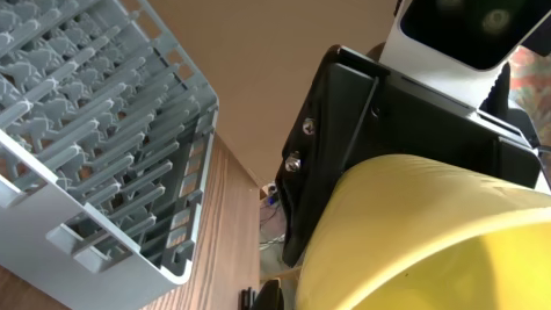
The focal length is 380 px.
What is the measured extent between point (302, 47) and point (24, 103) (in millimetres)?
568

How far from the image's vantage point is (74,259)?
0.337m

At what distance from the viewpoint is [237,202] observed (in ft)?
2.791

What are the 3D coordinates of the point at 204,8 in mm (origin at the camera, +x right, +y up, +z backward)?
(-133, 277, -726)

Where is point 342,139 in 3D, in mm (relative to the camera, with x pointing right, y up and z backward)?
(23, 5, -128)

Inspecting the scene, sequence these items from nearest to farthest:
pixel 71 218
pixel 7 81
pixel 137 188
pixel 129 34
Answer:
pixel 71 218, pixel 7 81, pixel 137 188, pixel 129 34

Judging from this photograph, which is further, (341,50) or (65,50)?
(65,50)

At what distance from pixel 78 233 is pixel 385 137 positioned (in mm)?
294

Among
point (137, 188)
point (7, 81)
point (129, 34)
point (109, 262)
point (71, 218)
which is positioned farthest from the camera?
point (129, 34)

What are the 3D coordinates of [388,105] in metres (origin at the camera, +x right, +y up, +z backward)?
(0.046, 0.020, -0.151)

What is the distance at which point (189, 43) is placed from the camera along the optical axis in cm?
75.8

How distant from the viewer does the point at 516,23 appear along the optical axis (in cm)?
13.0

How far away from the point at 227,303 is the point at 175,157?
254 millimetres

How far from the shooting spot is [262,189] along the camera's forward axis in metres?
1.029

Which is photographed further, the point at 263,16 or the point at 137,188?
the point at 263,16

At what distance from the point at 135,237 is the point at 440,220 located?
0.473 meters

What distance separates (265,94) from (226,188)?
22.6cm

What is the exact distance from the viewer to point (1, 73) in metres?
0.423

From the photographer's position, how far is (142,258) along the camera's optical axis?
343 mm

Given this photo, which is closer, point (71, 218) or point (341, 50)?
point (341, 50)

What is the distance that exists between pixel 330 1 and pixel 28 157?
2.041ft

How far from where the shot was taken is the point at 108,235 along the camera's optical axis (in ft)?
1.079

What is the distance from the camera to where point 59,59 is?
0.504 meters
